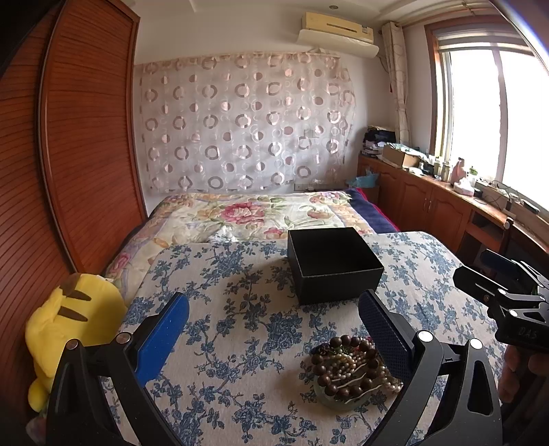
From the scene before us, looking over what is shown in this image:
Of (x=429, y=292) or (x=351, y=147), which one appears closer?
(x=429, y=292)

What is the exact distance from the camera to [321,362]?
197 mm

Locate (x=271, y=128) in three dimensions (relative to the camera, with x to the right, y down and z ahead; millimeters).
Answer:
(-25, -1052, 1937)

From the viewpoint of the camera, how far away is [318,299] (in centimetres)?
29.2

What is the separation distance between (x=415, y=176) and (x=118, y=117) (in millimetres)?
2086

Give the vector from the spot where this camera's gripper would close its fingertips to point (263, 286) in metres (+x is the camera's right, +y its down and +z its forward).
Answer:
(-0.016, 0.050, 0.203)

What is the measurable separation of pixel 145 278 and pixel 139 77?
2305 millimetres

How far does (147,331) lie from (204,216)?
4.050 ft

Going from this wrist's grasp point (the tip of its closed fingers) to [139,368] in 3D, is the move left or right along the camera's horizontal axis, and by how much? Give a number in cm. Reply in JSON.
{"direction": "left", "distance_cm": 4.8}

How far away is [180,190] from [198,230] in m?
1.258

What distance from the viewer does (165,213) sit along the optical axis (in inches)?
45.98

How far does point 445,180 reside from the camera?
128.5cm

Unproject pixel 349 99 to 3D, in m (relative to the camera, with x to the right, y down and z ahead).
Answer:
(0.813, -1.448, 1.836)

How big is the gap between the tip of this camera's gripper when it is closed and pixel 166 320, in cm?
7.0

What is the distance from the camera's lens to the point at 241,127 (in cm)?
188.8

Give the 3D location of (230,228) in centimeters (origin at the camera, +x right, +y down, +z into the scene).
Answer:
(-22.7, -2.7, 108.4)

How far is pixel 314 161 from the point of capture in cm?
213.7

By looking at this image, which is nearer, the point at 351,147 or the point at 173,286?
the point at 173,286

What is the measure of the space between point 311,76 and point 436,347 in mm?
2338

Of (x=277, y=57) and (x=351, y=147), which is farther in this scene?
(x=351, y=147)

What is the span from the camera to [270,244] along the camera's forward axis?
440 mm

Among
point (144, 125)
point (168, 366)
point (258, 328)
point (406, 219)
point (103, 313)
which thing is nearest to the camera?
point (168, 366)

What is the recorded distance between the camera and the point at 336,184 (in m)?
2.268

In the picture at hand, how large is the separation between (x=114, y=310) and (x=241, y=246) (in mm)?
419

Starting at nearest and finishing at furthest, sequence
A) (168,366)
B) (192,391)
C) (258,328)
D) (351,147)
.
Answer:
1. (192,391)
2. (168,366)
3. (258,328)
4. (351,147)

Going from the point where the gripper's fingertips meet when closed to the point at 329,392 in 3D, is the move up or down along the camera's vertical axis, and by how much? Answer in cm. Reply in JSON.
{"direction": "down", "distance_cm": 12.8}

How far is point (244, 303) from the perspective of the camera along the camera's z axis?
0.300 meters
